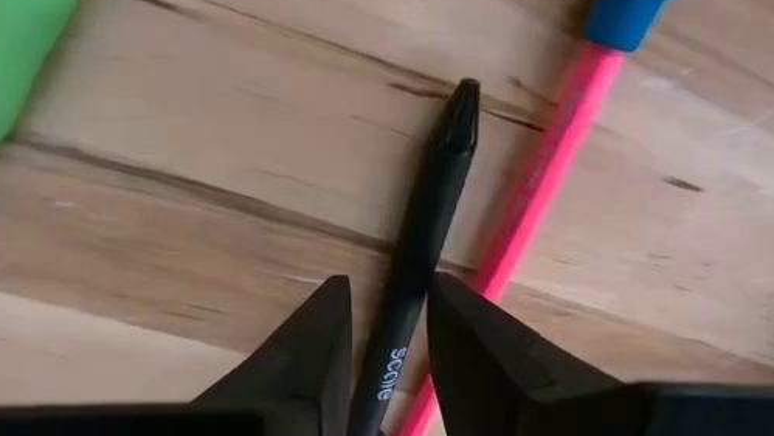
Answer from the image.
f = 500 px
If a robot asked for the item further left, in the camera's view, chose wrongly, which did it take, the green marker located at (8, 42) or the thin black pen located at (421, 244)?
the thin black pen
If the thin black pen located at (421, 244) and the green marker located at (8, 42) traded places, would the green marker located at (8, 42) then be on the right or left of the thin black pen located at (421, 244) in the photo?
right
